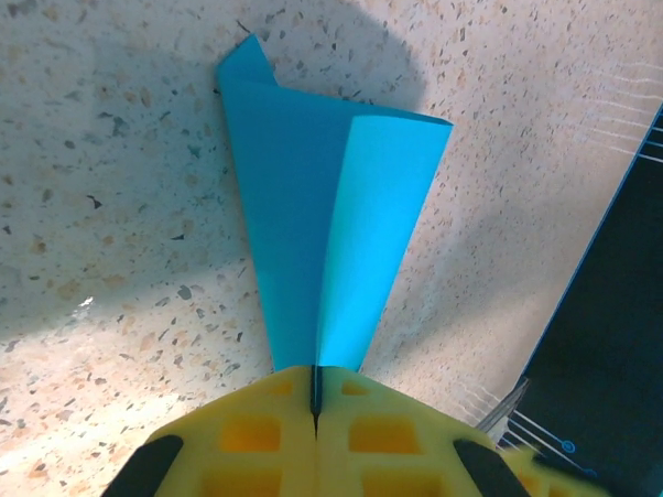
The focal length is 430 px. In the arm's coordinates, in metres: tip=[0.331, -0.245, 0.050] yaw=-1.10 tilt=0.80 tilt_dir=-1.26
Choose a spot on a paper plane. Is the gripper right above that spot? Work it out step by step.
Paper plane: at (322, 211)
Going straight down, the gripper lands at: (213, 302)
Offset right in the picture ≈ 0.016 m
Offset up in the picture ≈ 0.033 m
Picture right, in the arm's axes = (cos(yaw), sin(yaw)) = (cos(-1.10), sin(-1.10)) = (0.454, -0.891)
Picture up, in the arm's axes = (-sin(yaw), cos(yaw)) = (0.891, 0.454)
Move = offset right × picture right + offset up × picture up = 0.016 × (0.454, -0.891) + 0.033 × (0.891, 0.454) = (0.037, 0.001) m
New position = tip + move = (0.331, -0.245) + (0.037, 0.001) = (0.368, -0.244) m
Distance to move = √(0.037² + 0.001²) = 0.037 m
Lined up (within 0.02 m)? 0.037 ≥ 0.02, so no
